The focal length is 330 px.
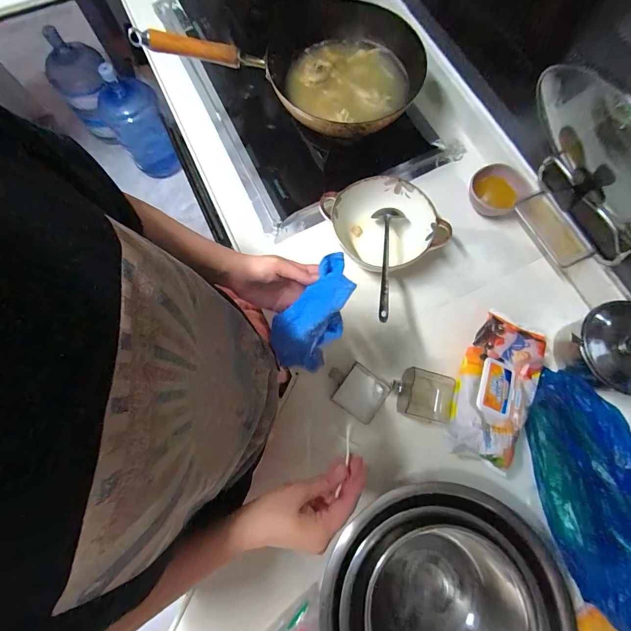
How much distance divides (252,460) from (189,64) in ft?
2.937

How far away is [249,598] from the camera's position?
1.719 ft

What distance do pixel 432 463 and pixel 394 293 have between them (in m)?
0.320

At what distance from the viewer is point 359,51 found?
26.78 inches

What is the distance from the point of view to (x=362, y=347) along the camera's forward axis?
2.025ft

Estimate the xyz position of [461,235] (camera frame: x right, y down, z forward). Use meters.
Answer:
(0.301, -0.164, 0.671)

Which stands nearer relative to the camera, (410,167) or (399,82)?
(399,82)

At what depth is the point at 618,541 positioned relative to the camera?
469 millimetres

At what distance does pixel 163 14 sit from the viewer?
0.883 metres

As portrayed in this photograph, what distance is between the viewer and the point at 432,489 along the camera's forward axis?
0.497 m

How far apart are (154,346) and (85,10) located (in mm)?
2062

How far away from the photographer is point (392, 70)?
0.671m

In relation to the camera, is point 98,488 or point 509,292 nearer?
point 98,488

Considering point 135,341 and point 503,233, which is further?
point 503,233

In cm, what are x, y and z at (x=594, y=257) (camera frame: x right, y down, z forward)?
(52.0, -10.7, 60.5)

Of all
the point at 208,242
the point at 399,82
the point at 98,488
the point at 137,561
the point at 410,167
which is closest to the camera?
the point at 98,488

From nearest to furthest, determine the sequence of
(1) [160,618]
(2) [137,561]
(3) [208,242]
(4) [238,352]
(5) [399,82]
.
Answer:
(2) [137,561], (4) [238,352], (3) [208,242], (1) [160,618], (5) [399,82]

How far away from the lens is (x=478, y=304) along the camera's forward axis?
658 mm

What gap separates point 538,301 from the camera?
65.2 centimetres

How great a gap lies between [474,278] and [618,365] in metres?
0.272

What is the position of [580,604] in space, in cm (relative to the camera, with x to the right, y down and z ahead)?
(40.9, 44.5, 50.1)

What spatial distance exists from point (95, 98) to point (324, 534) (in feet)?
6.069

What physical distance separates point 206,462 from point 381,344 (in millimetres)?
403
